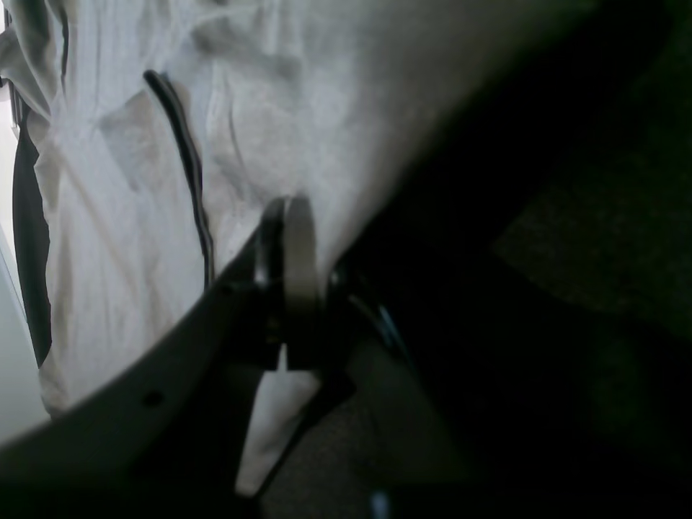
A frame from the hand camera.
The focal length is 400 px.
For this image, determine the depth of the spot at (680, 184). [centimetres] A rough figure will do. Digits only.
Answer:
7
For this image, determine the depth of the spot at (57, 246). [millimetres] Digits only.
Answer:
373
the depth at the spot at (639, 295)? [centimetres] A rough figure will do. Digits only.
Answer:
8
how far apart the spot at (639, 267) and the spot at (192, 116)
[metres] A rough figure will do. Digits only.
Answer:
0.16
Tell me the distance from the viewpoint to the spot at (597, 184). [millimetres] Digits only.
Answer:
82
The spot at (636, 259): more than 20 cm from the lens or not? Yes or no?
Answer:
no
